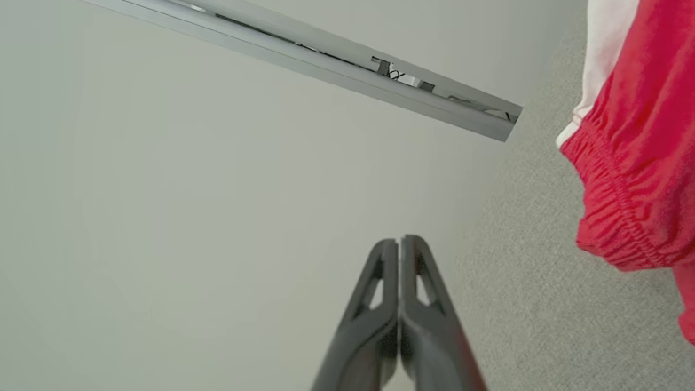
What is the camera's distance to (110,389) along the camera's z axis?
3.572 ft

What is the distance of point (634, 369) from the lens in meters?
0.175

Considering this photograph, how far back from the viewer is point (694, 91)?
0.400 ft

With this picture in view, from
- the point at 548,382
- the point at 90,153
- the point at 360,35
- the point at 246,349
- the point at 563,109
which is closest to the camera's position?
the point at 548,382

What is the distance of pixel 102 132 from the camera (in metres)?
0.772

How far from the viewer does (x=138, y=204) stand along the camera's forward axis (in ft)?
2.738

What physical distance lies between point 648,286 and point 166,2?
0.714 meters

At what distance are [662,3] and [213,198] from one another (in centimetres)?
76.6

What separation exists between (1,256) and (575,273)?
105.4 cm

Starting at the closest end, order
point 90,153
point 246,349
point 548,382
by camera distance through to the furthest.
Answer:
point 548,382, point 90,153, point 246,349

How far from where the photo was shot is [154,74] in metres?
0.719

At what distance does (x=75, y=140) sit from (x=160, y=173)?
0.142 metres

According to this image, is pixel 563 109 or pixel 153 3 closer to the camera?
pixel 563 109

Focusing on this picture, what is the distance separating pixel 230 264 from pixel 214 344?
0.765ft

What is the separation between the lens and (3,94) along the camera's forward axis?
75.3 cm

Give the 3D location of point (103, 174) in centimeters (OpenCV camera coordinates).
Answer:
(-42.4, -3.6, 81.0)

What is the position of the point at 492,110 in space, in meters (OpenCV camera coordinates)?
(0.240, -0.142, 0.710)

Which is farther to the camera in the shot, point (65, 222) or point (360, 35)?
point (65, 222)

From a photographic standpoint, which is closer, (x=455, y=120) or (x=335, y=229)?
(x=455, y=120)

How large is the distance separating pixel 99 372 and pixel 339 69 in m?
0.908

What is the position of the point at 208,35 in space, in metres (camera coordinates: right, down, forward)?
(-0.207, -0.240, 0.687)

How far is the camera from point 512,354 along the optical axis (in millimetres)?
269

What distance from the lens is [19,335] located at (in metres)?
1.012
